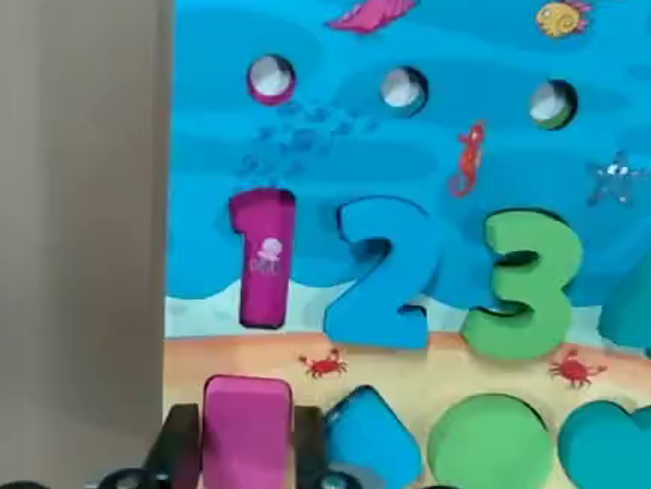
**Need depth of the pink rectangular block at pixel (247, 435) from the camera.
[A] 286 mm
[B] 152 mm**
B

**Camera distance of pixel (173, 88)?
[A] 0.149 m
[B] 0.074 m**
A

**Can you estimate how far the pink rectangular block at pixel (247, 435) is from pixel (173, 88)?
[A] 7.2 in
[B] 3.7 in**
B

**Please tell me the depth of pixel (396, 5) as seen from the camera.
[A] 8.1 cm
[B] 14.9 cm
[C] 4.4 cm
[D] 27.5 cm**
B

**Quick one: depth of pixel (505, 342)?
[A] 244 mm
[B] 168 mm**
B

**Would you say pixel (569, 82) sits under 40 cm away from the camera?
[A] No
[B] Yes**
B

